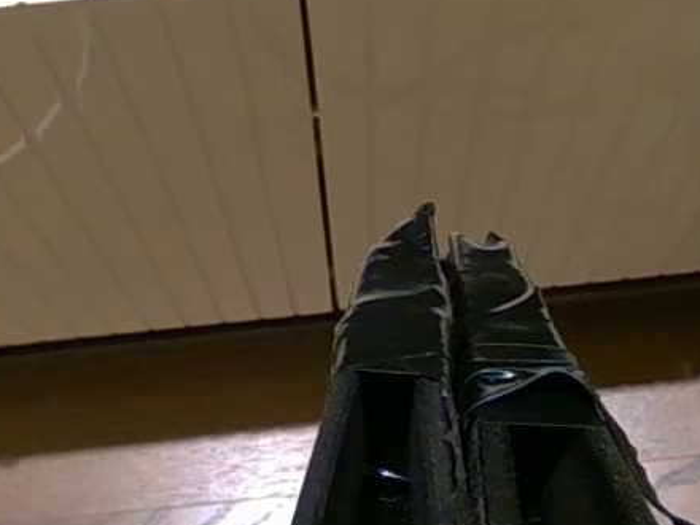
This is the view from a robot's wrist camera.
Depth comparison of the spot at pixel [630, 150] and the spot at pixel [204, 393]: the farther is the spot at pixel [204, 393].
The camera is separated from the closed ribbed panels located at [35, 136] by 43.7 centimetres.
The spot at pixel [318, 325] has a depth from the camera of 75.3 centimetres.
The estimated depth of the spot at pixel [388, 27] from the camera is 39.5 centimetres.
